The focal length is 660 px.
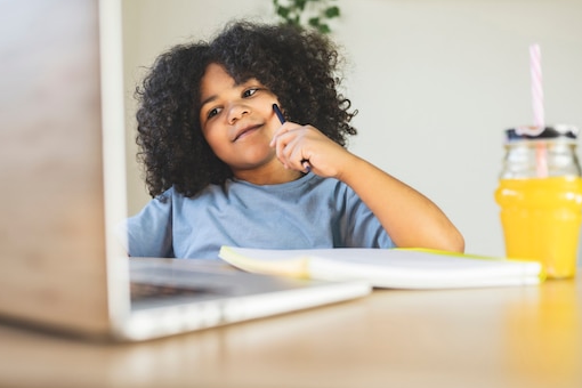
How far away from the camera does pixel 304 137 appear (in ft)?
3.66

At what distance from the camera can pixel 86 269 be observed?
0.84 feet

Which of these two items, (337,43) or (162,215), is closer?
(162,215)

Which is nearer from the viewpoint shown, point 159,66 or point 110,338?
point 110,338

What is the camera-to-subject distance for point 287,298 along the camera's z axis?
0.38 m

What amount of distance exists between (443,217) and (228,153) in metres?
0.62

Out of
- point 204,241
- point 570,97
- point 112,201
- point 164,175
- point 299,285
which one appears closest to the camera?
point 112,201

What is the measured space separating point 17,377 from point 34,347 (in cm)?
5

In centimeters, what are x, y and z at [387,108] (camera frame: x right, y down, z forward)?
(41, -36, 280)

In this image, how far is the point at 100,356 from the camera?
0.25 metres

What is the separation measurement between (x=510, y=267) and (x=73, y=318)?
1.24 ft

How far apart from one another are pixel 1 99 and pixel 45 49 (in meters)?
0.04

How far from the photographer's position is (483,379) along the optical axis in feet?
0.71

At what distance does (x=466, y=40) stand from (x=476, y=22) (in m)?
0.09

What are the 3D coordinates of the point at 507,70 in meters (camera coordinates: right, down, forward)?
(0.90, -0.51, 2.75)

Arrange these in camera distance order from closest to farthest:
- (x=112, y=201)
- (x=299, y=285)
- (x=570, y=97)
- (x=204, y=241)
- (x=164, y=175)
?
(x=112, y=201) → (x=299, y=285) → (x=204, y=241) → (x=164, y=175) → (x=570, y=97)

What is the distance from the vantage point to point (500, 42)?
2.75 m

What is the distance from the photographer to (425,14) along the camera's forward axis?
275 cm

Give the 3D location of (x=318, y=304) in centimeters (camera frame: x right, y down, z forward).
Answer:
(2, 7, 40)

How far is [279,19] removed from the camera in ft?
8.91

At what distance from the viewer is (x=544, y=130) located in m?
0.61

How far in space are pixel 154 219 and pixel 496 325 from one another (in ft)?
3.74
